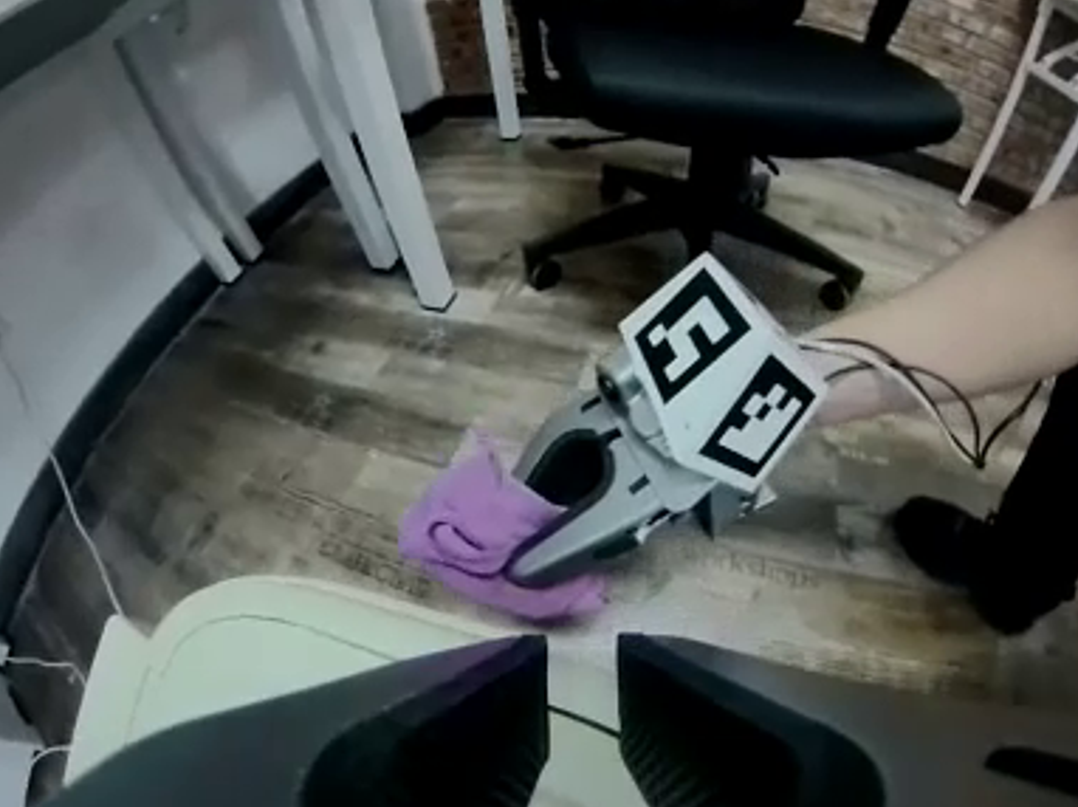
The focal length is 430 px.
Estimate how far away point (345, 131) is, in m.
0.641
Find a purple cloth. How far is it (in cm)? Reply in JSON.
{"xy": [475, 514], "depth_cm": 22.4}
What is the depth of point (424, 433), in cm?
66.5
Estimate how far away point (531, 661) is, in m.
0.092
